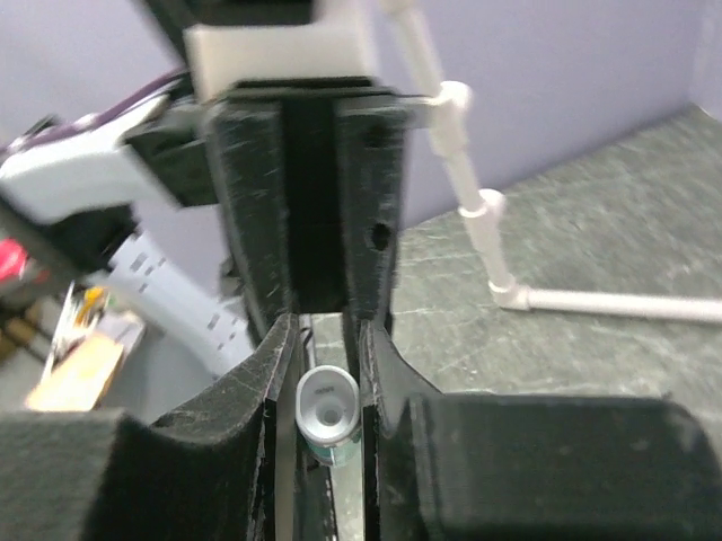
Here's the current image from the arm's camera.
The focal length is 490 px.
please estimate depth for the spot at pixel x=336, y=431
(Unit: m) 0.130m
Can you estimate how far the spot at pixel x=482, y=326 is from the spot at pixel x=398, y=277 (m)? 0.171m
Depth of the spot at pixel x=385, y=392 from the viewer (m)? 0.088m
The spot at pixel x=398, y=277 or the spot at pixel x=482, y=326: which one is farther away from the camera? The spot at pixel x=398, y=277
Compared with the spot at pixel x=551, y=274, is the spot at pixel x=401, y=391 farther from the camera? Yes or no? No
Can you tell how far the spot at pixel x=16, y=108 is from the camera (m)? 0.691m
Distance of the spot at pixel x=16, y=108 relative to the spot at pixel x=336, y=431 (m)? 0.794m
